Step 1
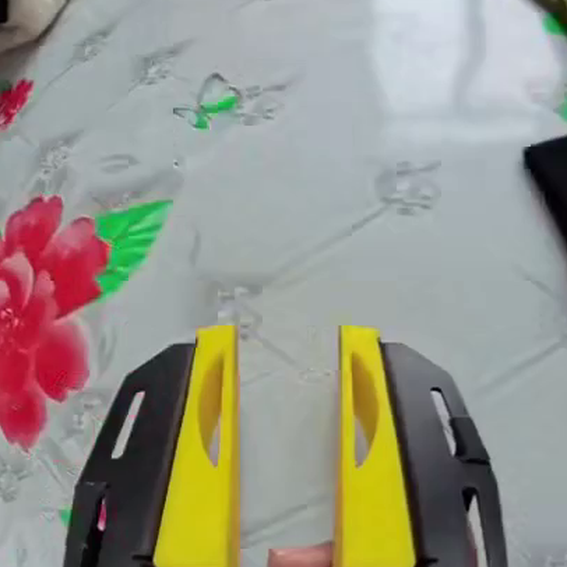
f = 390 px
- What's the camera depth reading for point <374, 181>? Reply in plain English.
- Looks like 20.3 cm.
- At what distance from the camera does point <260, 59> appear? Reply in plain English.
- Roughly 25.0 cm from the viewpoint.
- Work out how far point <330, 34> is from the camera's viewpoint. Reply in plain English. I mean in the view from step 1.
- It's 24.0 cm away.
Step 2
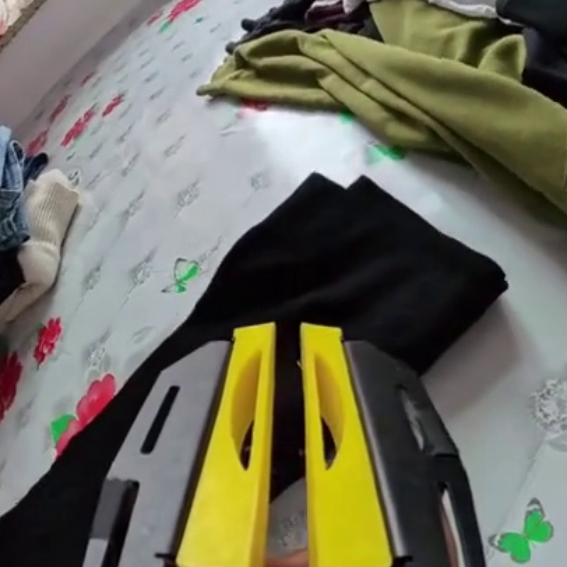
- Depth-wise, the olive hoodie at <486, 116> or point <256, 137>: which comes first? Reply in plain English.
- It looks like the olive hoodie at <486, 116> is nearer.
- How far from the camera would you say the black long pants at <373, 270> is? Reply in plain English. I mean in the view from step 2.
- The depth is 26.2 cm.
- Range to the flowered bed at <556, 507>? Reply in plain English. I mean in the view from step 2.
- 16.2 cm.
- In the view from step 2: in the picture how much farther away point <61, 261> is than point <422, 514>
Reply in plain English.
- It's 53.5 cm deeper.
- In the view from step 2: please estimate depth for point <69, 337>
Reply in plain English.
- That's 47.6 cm.
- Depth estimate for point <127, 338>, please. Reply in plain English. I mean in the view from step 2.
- Approximately 40.4 cm.
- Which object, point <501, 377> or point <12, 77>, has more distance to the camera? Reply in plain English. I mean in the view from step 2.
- Point <12, 77> is further.
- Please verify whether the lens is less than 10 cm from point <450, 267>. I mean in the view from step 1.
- No.
